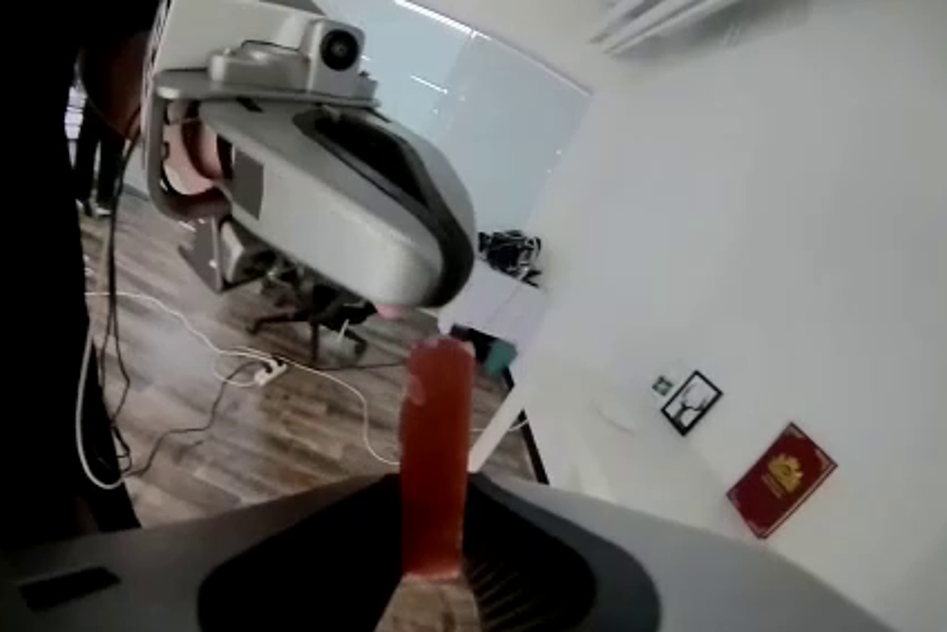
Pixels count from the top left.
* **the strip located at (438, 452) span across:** 2.0 centimeters.
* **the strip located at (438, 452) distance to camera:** 9.4 centimeters.
